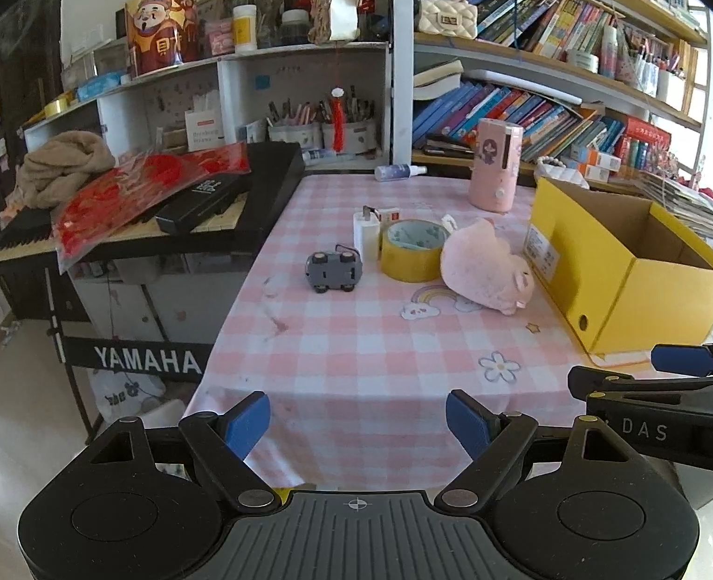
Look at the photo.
Tell me: the grey toy car at [332, 269] or the Yamaha keyboard at [268, 194], which is nearer the camera? The grey toy car is closer to the camera.
What distance separates the pink plush pig at [486, 269] from the camera? Give it in cm. Its depth is about 33.0 cm.
Let me know the depth of the pink checked tablecloth at [358, 344]. Give it in cm. Close to 31.6 cm.
distance from the white charger at [366, 233] to the pink checked tablecloth at [358, 344]? Give it in cm. Close to 15.2 cm.
Report the depth value at the yellow tape roll at [411, 249]. Give it in cm. Roughly 41.4 cm.
Range to the spray bottle at [399, 171]? Give it in cm. Maybe 69.3 cm.
